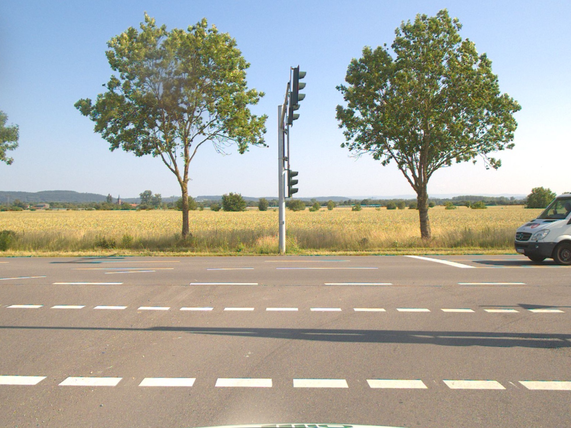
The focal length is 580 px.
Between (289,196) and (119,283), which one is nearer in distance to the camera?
(119,283)

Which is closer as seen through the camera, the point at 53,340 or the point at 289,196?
the point at 53,340

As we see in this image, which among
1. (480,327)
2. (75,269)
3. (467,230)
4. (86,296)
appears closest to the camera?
(480,327)

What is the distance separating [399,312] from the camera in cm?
887

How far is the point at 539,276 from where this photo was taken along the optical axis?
46.8ft

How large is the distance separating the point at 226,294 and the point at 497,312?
4816 millimetres

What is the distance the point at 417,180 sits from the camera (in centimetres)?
3401

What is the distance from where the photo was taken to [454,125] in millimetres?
32892

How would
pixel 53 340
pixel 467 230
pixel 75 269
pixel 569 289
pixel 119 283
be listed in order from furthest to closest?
pixel 467 230 > pixel 75 269 > pixel 119 283 > pixel 569 289 > pixel 53 340

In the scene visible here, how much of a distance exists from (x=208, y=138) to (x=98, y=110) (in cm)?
644

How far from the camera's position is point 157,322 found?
805cm

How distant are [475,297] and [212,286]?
5240 millimetres

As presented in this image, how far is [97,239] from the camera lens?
32858 mm

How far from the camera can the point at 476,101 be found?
1197 inches

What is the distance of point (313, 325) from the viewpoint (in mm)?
7855

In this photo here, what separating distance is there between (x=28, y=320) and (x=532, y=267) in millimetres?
14039

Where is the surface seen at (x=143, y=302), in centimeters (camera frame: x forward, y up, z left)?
(980, -144, 242)

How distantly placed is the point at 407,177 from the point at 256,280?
2310 centimetres

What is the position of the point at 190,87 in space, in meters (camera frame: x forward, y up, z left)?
(31.88, 6.70, 5.27)

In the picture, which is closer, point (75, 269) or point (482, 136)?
point (75, 269)

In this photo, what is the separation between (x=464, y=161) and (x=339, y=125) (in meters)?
8.97

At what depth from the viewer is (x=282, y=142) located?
25.1 metres

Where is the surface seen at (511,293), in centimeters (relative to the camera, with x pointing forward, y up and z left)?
(1125, -146, -438)
